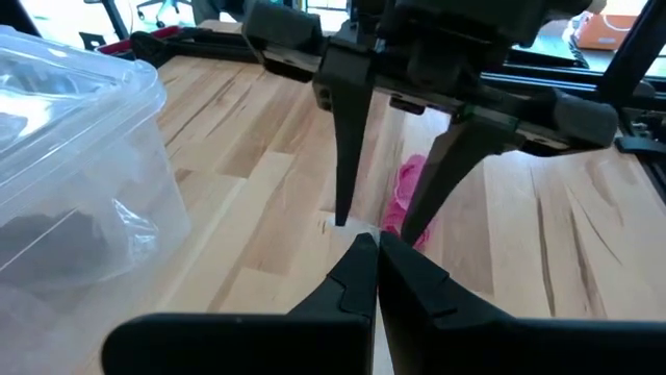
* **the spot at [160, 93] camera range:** 23.1 cm
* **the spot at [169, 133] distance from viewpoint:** 44.5 cm
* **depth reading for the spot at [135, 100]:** 21.8 cm
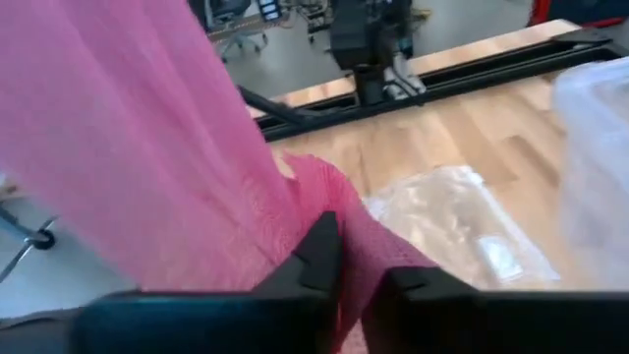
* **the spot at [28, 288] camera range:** 166.0 cm
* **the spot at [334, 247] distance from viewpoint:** 7.9 cm
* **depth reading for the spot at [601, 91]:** 22.0 cm
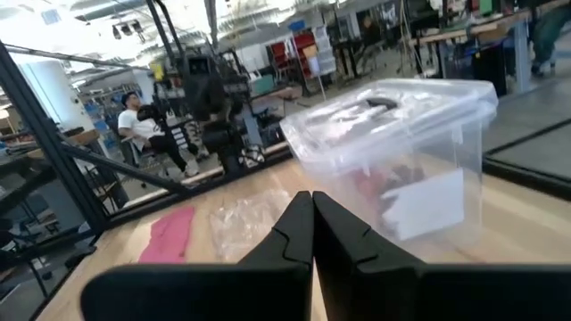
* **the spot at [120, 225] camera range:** 72.7 cm
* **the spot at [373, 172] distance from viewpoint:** 26.1 cm
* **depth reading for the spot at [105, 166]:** 68.7 cm
